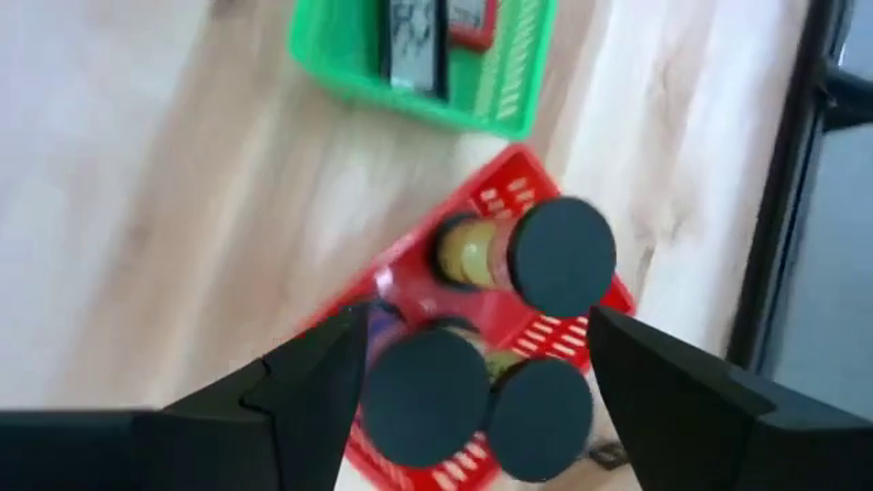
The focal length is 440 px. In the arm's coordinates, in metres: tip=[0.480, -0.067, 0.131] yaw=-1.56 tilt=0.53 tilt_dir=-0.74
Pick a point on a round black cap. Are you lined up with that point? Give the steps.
Round black cap: pixel (426, 383)
Going straight down, the gripper lands at: (359, 287)
Offset right in the image ≈ 0.001 m
Offset up in the image ≈ -0.025 m
Image right, in the arm's axes = (cos(yaw), sin(yaw)) = (cos(-1.56), sin(-1.56)) = (0.011, -1.000)
Image up, in the arm's axes = (-sin(yaw), cos(yaw)) = (1.000, 0.011)
Move = offset right × image right + offset up × image up = 0.001 × (0.011, -1.000) + (-0.025) × (1.000, 0.011) = (-0.025, -0.001) m
Target = tip + move = (0.480, -0.067) + (-0.025, -0.001) = (0.455, -0.068) m
Length of the move = √((-0.025)² + (-0.001)²) = 0.025 m
Lined up (within 0.02 m)? 0.025 ≥ 0.02, so no
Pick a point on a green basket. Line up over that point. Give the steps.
Green basket: pixel (495, 79)
Going straight down, the gripper lands at: (359, 287)
Offset right in the image ≈ 0.068 m
Offset up in the image ≈ 0.113 m
Image right, in the arm's axes = (cos(yaw), sin(yaw)) = (cos(-1.56), sin(-1.56)) = (0.011, -1.000)
Image up, in the arm's axes = (-sin(yaw), cos(yaw)) = (1.000, 0.011)
Move = offset right × image right + offset up × image up = 0.068 × (0.011, -1.000) + 0.113 × (1.000, 0.011) = (0.114, -0.067) m
Target = tip + move = (0.480, -0.067) + (0.114, -0.067) = (0.594, -0.134) m
Length of the move = √(0.114² + (-0.067)²) = 0.132 m
Already lined up (within 0.02 m)? 0.132 ≥ 0.02, so no
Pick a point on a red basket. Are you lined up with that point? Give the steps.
Red basket: pixel (510, 184)
Going straight down, the gripper lands at: (359, 287)
Offset right in the image ≈ 0.071 m
Offset up in the image ≈ 0.054 m
Image right, in the arm's axes = (cos(yaw), sin(yaw)) = (cos(-1.56), sin(-1.56)) = (0.011, -1.000)
Image up, in the arm's axes = (-sin(yaw), cos(yaw)) = (1.000, 0.011)
Move = offset right × image right + offset up × image up = 0.071 × (0.011, -1.000) + 0.054 × (1.000, 0.011) = (0.055, -0.070) m
Target = tip + move = (0.480, -0.067) + (0.055, -0.070) = (0.535, -0.137) m
Length of the move = √(0.055² + (-0.070)²) = 0.089 m
Lined up (within 0.02 m)? 0.089 ≥ 0.02, so no
